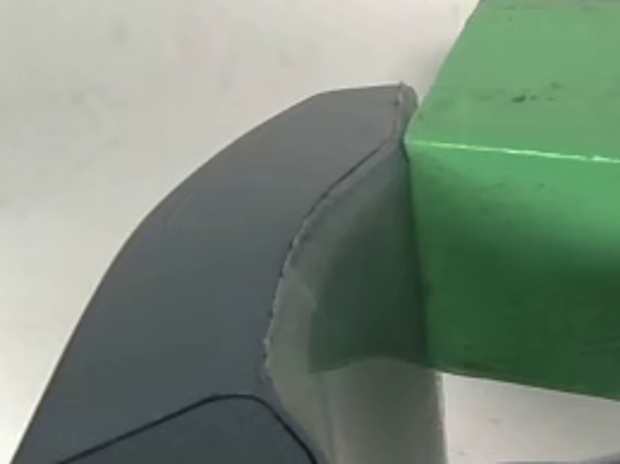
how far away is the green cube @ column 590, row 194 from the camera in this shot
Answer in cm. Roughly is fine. 10
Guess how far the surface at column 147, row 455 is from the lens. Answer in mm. 74
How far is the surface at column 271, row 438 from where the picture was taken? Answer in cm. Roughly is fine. 7
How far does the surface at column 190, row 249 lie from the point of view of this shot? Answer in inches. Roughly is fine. 4
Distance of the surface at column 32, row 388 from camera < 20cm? No.
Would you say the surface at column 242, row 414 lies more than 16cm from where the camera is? No.
